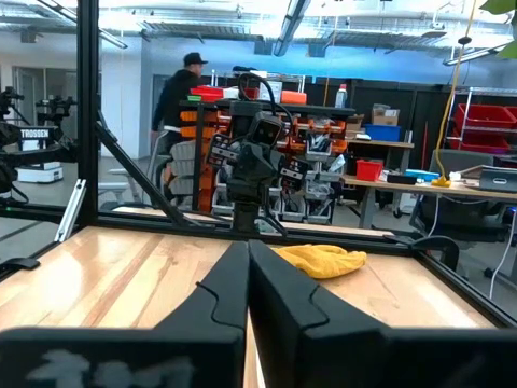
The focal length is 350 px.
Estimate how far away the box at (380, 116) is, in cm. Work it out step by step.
Actual size ~ 30.7 cm
Endpoints: (371, 116), (397, 117)
Size in the image = sqrt((397 - 371)**2 + (117 - 116)**2) = 26 px
Depth = focal length * actual size / size in the image = 350 * 30.7 / 26 = 413.3 cm
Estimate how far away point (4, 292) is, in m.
0.492
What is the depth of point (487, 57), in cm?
437.5
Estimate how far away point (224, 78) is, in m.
4.656
